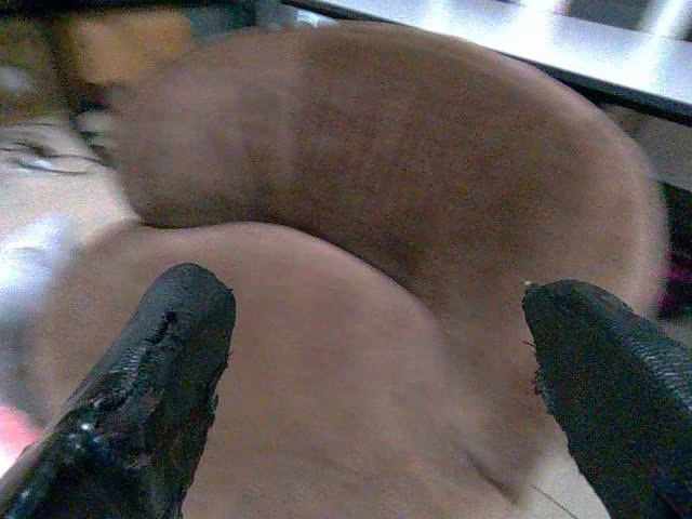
(1) How far does the spot at [396, 244] lie from the point of view of this shot?
Solution: 723 mm.
(2) What is the depth separation between the spot at [481, 266] and the spot at [245, 204], the farther of the two?
Solution: 272 mm.
(3) Need depth of the spot at [448, 230] from the camera.
Solution: 648 mm.
